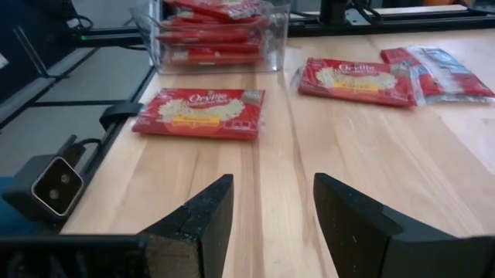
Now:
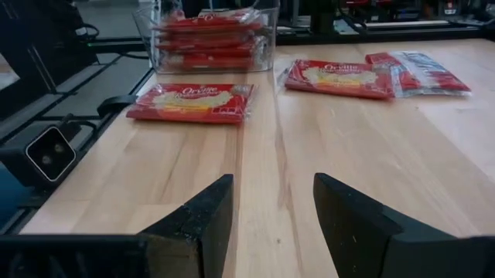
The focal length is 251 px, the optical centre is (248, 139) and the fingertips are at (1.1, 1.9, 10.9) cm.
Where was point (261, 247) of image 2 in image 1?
out of view
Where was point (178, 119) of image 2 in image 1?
[188, 134]
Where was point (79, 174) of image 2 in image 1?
[89, 202]
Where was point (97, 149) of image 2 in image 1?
[104, 171]
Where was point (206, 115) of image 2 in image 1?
[217, 130]
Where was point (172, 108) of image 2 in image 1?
[181, 122]
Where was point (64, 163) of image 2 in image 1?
[72, 193]
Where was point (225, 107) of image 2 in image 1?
[238, 121]
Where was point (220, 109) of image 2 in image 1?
[232, 123]
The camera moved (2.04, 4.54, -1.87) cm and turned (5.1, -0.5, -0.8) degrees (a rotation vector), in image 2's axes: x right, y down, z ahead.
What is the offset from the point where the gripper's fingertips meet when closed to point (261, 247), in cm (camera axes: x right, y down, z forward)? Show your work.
Same point in image 1: out of view, so can't triangulate
Depth ≈ 18.5 cm
Right of the camera = (x - centre x) * depth / focal length = (261 - 248) * 18.5 / 251 = 1.0 cm
Down from the camera = (y - centre y) * depth / focal length = (247 - 139) * 18.5 / 251 = 8.0 cm
Offset = (right, down, depth) - fingertips = (1.0, 8.0, 18.5) - (1.1, 1.9, 10.9) = (-0.1, 6.1, 7.6) cm
Would closing now pinch that exact spot? no
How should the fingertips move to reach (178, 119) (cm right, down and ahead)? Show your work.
Same point in image 1: (188, 134)
Lens distortion: small
Corrected for the turn = (188, 134) rotated by (-5.1, 0.5, 0.8) degrees = (190, 156)
Parallax in y = 156 - 119 = 37 px
Pixels from centre = 156 - 139 = 17 px
Depth = (focal length * move down - pixels from centre * move ahead) / parallax = (251 * 4.54 - 17 * (-1.87)) / 37 = (1139.54 - (-31.79)) / 37 = 1171.33 / 37 = 31.7 cm
Right of the camera = (x - centre x) * depth / focal length = (178 - 248) * 31.7 / 251 = -8.8 cm
Down from the camera = (y - centre y) * depth / focal length = (119 - 139) * 31.7 / 251 = -2.5 cm
Offset = (right, down, depth) - fingertips = (-8.8, -2.5, 31.7) - (1.1, 1.9, 10.9) = (-9.9, -4.4, 20.8) cm
Would closing now pinch that exact spot? no
